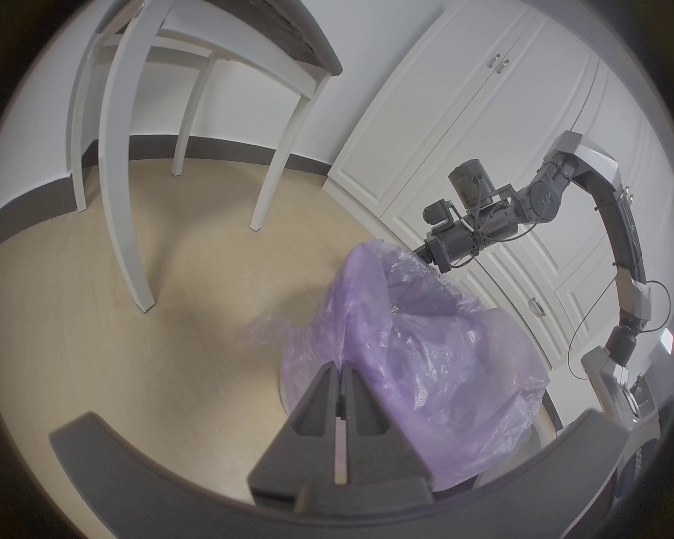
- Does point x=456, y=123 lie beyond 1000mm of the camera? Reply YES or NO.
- NO
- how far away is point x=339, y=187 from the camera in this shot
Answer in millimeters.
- Approx. 931mm
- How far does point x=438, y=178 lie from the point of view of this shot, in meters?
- Approx. 0.649m
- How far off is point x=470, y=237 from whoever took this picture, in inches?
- Approx. 9.1in
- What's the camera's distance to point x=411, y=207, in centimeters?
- Approx. 75.2cm
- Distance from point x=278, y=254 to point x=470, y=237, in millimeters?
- Approx. 419mm
